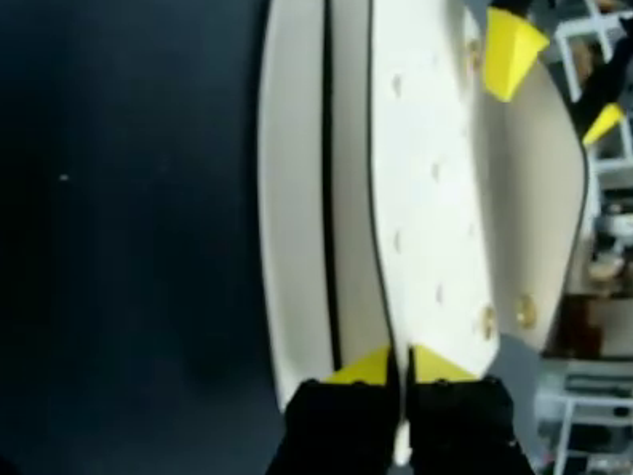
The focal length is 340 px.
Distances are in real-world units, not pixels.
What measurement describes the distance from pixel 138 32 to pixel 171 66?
0.02 meters

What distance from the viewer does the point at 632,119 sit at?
153.6cm

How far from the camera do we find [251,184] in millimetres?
125

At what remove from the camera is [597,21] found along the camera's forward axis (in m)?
1.56

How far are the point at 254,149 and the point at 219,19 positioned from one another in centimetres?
5.6

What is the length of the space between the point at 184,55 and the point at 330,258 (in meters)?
0.10

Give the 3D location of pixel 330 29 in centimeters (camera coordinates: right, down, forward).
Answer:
(0.2, -10.2, 14.6)

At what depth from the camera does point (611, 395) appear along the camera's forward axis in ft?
6.31

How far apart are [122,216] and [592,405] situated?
368.6 centimetres

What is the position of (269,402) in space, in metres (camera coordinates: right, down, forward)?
(-0.022, 0.065, 0.125)

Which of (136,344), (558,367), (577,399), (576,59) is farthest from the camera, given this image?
(558,367)

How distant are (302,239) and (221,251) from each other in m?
0.04

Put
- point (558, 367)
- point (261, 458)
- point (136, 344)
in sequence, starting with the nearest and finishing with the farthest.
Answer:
point (136, 344) < point (261, 458) < point (558, 367)

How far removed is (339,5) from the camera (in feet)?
0.48

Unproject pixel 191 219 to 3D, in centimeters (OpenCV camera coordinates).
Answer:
(-4.3, -0.5, 10.9)

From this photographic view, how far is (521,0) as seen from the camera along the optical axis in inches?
3.66

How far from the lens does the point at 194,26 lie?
10.4 cm

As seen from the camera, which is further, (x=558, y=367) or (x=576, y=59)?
(x=558, y=367)

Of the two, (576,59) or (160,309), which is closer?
(160,309)

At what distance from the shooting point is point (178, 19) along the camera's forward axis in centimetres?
10.0

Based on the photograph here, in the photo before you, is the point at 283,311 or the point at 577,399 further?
the point at 577,399

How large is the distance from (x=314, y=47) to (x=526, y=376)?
18.34 inches

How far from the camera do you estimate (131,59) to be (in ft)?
0.30
